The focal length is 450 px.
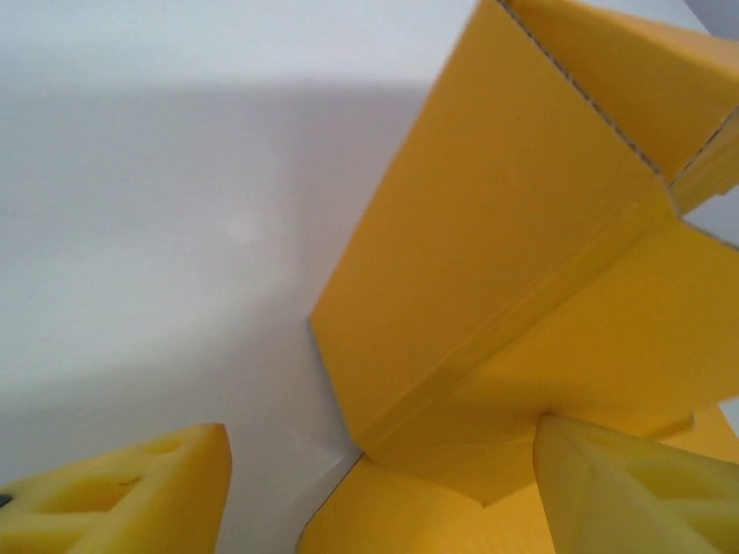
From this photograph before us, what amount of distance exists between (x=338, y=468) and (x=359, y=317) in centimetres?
4.7

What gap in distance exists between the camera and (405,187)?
3.67 inches

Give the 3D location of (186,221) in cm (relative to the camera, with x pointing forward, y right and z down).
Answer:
(13.6, -5.4, -1.7)

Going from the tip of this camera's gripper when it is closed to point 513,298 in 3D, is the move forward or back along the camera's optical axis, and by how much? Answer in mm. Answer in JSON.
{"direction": "back", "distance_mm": 22}

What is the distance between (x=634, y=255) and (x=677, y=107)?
19 millimetres

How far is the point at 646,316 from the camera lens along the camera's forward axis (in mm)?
71

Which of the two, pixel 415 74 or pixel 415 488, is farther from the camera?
pixel 415 74

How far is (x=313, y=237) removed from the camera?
0.508ft

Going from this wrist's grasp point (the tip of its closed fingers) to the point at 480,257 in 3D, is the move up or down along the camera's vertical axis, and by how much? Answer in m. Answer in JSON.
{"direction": "up", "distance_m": 0.038}

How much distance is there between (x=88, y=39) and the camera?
0.480ft

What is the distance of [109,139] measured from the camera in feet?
0.45

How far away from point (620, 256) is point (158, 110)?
0.14m

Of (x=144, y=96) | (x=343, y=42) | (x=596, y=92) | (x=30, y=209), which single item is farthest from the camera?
(x=343, y=42)

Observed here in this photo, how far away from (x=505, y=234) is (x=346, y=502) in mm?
90

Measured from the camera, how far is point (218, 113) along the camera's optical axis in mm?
158

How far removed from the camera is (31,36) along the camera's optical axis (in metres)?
0.14

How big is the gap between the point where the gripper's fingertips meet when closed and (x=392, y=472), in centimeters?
4.4

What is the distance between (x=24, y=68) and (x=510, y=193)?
0.15 metres

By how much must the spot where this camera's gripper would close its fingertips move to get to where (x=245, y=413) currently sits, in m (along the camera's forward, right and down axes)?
(0.028, -0.034, 0.002)

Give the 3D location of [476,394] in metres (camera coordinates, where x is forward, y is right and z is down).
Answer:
(0.091, 0.022, 0.023)

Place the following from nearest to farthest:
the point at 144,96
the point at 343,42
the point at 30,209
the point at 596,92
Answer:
the point at 596,92, the point at 30,209, the point at 144,96, the point at 343,42

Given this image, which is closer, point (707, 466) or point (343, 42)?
point (707, 466)

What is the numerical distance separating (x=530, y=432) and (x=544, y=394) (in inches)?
0.73

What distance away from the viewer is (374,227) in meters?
0.10

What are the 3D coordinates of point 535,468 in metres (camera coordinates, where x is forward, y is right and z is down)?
(0.093, 0.035, 0.040)

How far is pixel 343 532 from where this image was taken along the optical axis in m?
0.12

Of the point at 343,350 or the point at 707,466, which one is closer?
the point at 707,466
